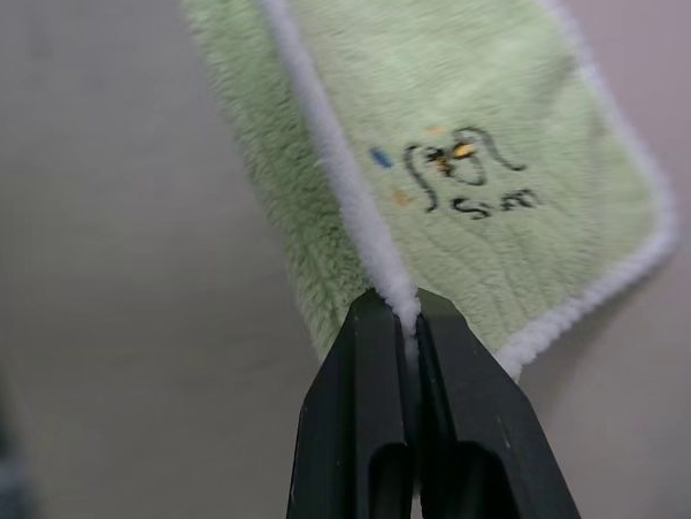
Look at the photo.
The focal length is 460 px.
Can you tell how far point <477, 229> is from the camera?
a. 0.090 m
b. 0.139 m
b. 0.139 m
In the actual world, point <511, 158> is how far from point <477, 229>?
a. 0.019 m
b. 0.077 m
c. 0.039 m
d. 0.010 m
c. 0.039 m
Determine whether point <447, 388> is located at a distance greater than 0.05 m from the camera.
a. No
b. Yes
b. Yes
Do you think point <324, 258> or point <480, 184> is closer to the camera?
a. point <480, 184>
b. point <324, 258>
b. point <324, 258>
What is the depth value of point <374, 392>?
a. 0.143 m
b. 0.014 m
c. 0.030 m
d. 0.065 m
d. 0.065 m
What's the camera's distance to point <511, 158>?
a. 0.093 m
b. 0.160 m
c. 0.054 m
b. 0.160 m
